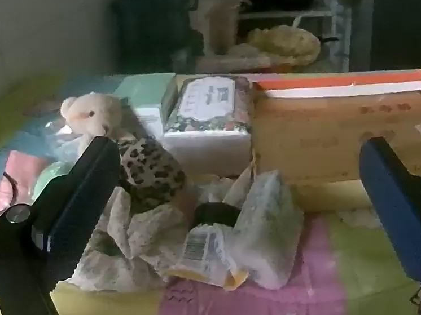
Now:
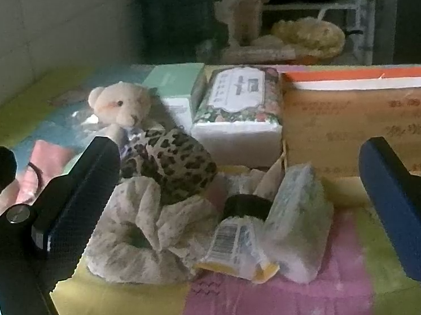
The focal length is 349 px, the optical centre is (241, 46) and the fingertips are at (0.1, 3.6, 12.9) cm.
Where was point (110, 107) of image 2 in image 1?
[82, 118]
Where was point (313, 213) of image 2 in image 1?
[282, 220]
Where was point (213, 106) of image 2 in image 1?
[183, 115]
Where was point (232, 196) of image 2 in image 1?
[201, 204]
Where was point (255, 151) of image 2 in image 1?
[225, 159]
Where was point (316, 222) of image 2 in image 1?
[285, 229]
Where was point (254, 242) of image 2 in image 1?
[223, 249]
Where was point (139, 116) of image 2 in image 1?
[110, 126]
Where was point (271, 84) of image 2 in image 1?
[241, 93]
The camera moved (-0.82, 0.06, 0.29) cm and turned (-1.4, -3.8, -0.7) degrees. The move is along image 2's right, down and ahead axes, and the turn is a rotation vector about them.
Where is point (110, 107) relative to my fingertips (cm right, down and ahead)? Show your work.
In image 1: (82, 118)
Lens distortion: too large to triangulate
Depth ≈ 30.5 cm
Right of the camera ≈ -12.1 cm
Down from the camera ≈ 5.7 cm
Offset = (right, down, depth) - fingertips = (-12.1, 5.7, 30.5) - (0.1, 3.6, 12.9) = (-12.2, 2.1, 17.6) cm
Would closing now pinch that exact spot? no
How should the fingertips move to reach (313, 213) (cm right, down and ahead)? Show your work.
In image 1: (282, 220)
Lens distortion: too large to triangulate
Depth ≈ 21.6 cm
Right of the camera ≈ 4.9 cm
Down from the camera ≈ 11.5 cm
Offset = (right, down, depth) - fingertips = (4.9, 11.5, 21.6) - (0.1, 3.6, 12.9) = (4.8, 7.9, 8.7) cm
Would closing now pinch that exact spot? no
